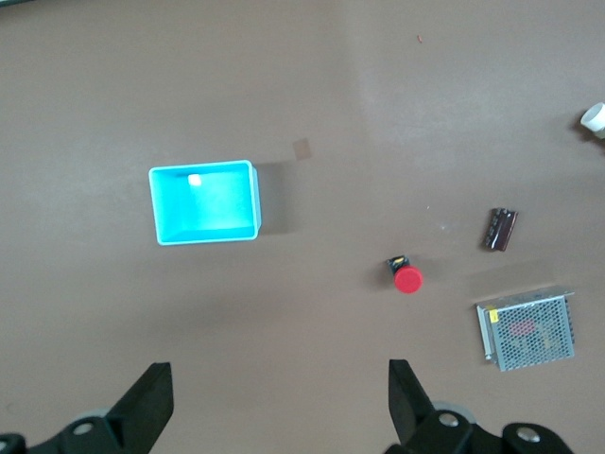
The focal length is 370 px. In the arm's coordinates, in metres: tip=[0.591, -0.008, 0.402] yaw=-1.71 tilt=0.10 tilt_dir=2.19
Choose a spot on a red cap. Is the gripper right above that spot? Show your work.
Red cap: at (408, 276)
Going straight down, the gripper lands at: (317, 229)
Gap right in the picture ≈ 0.126 m
Gap up in the picture ≈ -0.054 m
Picture right, in the arm's axes = (cos(yaw), sin(yaw)) = (cos(-1.71), sin(-1.71)) = (-0.139, -0.990)
Picture up, in the arm's axes = (-sin(yaw), cos(yaw)) = (0.990, -0.139)
Move = gap right × picture right + gap up × picture up = 0.126 × (-0.139, -0.990) + (-0.054) × (0.990, -0.139) = (-0.071, -0.117) m
Goal = tip + move = (0.591, -0.008) + (-0.071, -0.117) = (0.520, -0.125) m
Length of the move = √((-0.071)² + (-0.117)²) = 0.137 m
Lined up (within 0.02 m)? 0.137 ≥ 0.02, so no
